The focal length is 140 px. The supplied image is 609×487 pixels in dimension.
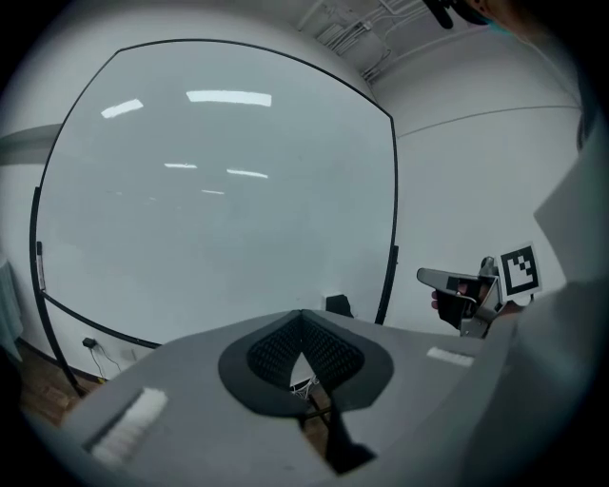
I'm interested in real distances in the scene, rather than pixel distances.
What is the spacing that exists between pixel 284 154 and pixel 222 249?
23.6 cm

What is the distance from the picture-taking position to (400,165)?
961mm

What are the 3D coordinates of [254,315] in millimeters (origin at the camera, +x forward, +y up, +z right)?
(276, -156, -104)

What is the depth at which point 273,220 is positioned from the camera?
28.5cm

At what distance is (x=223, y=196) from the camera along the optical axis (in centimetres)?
24.3

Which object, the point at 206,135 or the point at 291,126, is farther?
the point at 291,126

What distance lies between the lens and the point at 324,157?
327 millimetres

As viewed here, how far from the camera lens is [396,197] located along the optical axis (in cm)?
45.0

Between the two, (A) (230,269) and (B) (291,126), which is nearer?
(A) (230,269)

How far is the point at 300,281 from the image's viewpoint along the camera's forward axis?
1.036 feet

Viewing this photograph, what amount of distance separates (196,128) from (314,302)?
18.52 inches

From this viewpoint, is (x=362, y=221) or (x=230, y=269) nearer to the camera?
(x=230, y=269)

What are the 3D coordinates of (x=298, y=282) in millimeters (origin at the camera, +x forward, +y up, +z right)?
(314, -90, -12)

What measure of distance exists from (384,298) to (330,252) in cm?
29.8

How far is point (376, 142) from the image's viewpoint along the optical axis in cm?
40.6

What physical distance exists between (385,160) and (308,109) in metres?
0.309

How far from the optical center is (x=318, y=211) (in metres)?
0.326

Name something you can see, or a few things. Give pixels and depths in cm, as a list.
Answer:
- eraser (340, 305): 34.4 cm
